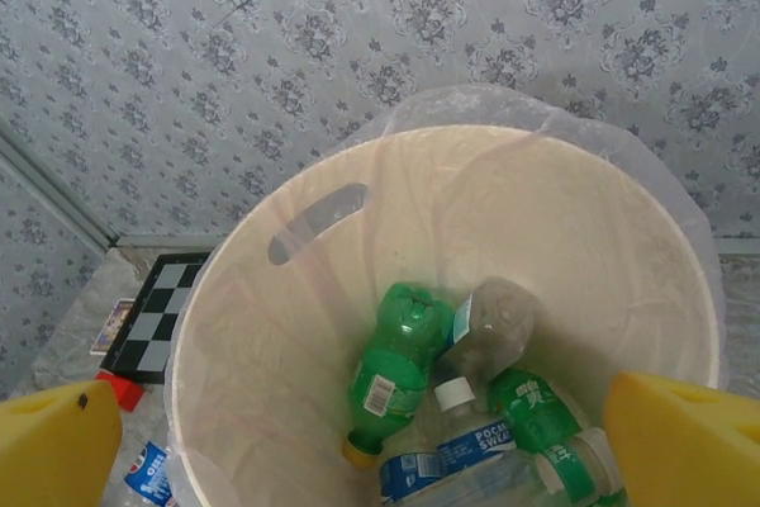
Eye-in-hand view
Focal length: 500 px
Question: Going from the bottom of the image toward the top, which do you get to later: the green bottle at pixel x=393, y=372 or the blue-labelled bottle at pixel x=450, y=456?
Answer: the green bottle

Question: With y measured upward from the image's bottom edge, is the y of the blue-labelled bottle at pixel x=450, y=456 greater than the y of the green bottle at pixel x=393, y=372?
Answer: no

